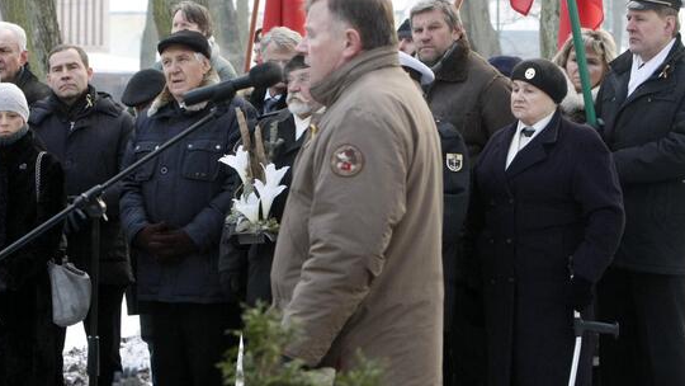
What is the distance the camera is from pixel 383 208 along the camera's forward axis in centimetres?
445

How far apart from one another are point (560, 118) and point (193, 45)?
1.80 m

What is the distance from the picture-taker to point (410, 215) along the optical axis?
459 centimetres

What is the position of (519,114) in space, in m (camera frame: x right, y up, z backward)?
(0.77, 0.34, -6.65)

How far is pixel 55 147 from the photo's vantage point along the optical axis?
7849 mm

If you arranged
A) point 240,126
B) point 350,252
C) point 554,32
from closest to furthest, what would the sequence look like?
1. point 350,252
2. point 240,126
3. point 554,32

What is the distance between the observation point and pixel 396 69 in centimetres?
473

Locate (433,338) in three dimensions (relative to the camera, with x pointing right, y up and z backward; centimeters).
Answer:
(28, -45, -468)

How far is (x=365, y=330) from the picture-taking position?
15.1ft

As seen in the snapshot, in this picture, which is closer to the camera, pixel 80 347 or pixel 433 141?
pixel 433 141

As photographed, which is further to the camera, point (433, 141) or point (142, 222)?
point (142, 222)

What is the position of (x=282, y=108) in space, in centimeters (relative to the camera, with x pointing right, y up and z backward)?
(-30, 42, -767)

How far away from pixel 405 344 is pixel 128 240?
2866 mm

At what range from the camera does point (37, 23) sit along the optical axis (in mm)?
13066

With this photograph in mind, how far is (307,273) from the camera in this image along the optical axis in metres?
4.46

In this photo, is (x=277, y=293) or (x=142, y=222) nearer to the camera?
(x=277, y=293)

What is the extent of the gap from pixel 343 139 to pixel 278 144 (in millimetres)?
2212

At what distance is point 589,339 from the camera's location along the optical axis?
6.62 meters

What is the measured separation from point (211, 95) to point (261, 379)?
2.58m

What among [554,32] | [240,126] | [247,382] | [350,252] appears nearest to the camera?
[247,382]

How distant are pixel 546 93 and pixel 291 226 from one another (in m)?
2.23

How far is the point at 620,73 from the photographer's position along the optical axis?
736 cm

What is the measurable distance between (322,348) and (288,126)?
7.80 ft
